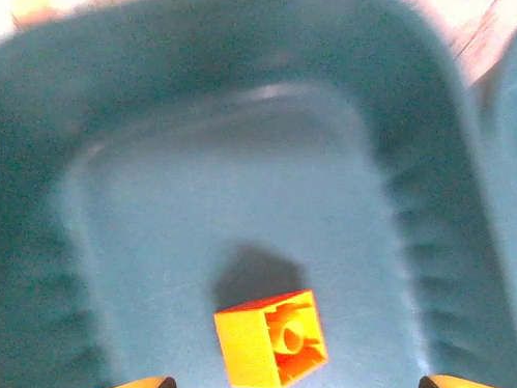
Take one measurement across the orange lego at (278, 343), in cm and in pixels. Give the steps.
Physical size ≈ 4.2 cm
Opposite edges: (223, 356), (321, 333)
Size in the image = √((321 - 223)² + (356 - 333)²) = 101 px
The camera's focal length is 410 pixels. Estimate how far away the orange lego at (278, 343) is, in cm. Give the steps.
Depth = focal length · physical size / size in the image = 410 · 4.2 / 101 = 17.0 cm
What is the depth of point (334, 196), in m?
0.18
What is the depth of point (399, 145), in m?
0.16
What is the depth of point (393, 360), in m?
0.19
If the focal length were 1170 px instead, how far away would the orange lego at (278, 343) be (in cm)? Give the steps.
Depth = focal length · physical size / size in the image = 1170 · 4.2 / 101 = 48.7 cm
